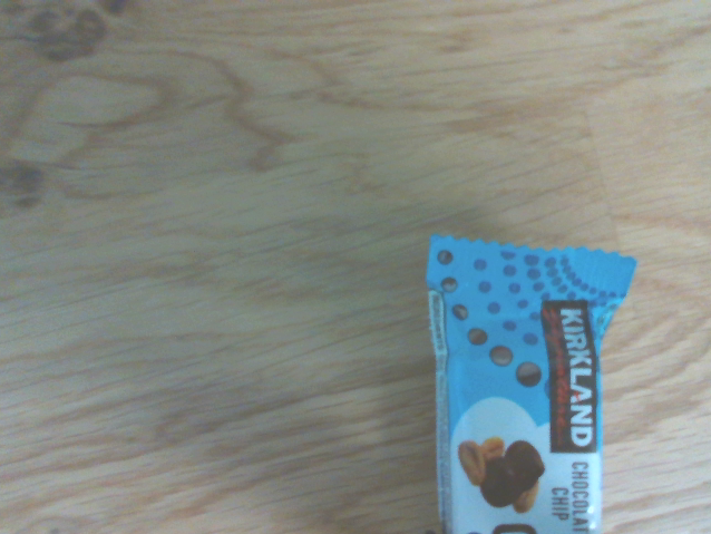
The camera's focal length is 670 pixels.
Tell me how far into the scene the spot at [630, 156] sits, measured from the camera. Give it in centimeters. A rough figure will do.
Around 15 centimeters.

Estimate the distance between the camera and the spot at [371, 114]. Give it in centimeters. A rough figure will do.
Around 15 centimeters.

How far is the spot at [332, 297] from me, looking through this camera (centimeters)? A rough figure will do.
Around 14 centimeters.

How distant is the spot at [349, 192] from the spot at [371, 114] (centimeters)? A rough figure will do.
Around 2 centimeters.

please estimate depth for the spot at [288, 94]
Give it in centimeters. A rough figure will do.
Around 15 centimeters.

